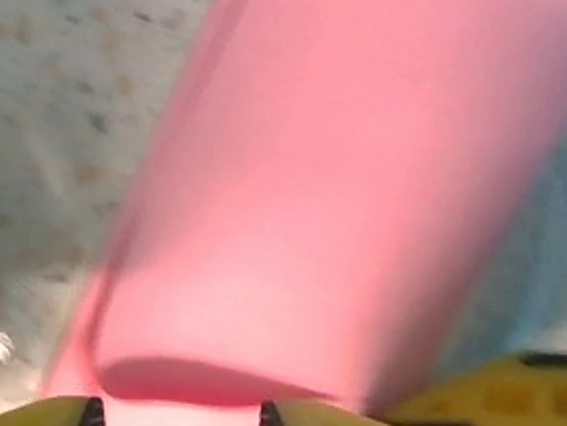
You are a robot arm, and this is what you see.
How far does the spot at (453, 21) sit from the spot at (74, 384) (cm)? Around 8.3 cm.
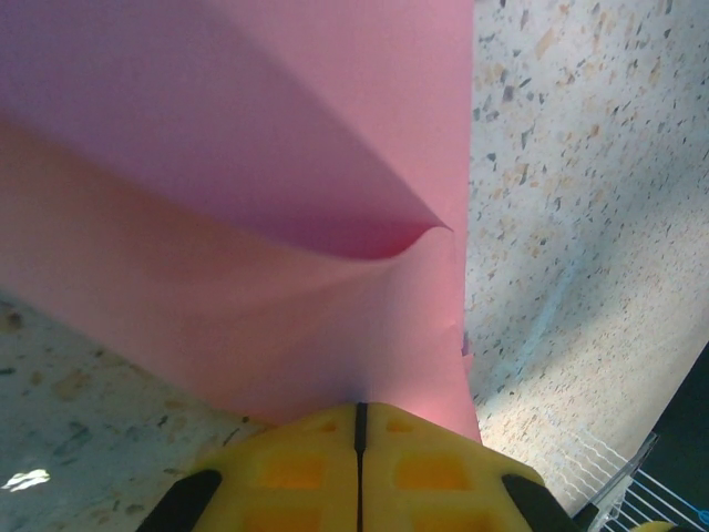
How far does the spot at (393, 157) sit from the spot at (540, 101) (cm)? Around 3.9 cm.
